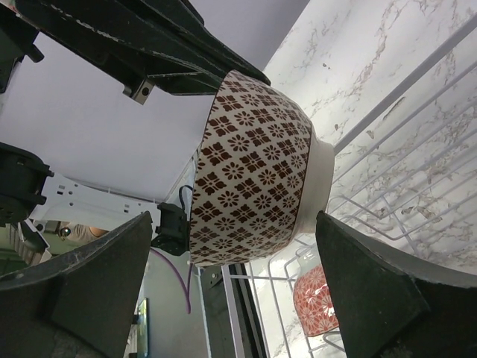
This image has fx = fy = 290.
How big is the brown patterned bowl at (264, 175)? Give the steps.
Physical size ≈ 8.9 cm
Edges: (249, 260), (278, 91)
Apparent size = √((278 − 249)² + (260 − 91)²) = 171 px
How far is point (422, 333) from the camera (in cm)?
6.5
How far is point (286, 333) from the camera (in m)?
0.410
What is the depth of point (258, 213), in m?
0.130
